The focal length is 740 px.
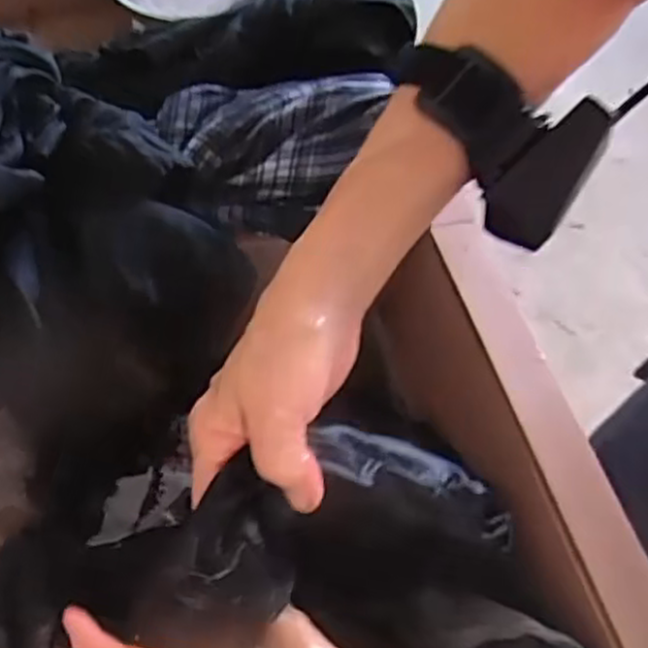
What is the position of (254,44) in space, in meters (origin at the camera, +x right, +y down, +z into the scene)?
(-0.055, -0.210, 0.545)

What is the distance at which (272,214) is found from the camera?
0.50m

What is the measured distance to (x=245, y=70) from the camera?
1.822ft

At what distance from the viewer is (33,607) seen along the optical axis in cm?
52.2

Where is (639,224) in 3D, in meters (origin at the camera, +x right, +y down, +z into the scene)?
(0.679, -0.226, 1.777)

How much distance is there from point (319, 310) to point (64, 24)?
0.76 m

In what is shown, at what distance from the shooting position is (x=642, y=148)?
171.5cm

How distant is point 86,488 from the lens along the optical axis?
564 mm

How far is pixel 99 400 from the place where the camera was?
0.55 m

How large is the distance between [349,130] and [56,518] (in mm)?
363

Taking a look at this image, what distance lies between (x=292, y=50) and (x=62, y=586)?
428 millimetres

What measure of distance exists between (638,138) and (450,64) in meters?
1.52

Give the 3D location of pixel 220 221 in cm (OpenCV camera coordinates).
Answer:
(-7.3, -7.0, 49.5)

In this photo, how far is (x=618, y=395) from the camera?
1.52 m

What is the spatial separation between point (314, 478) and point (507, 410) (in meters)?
0.21

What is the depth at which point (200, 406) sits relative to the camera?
32.0 cm

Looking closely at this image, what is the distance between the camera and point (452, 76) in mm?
330
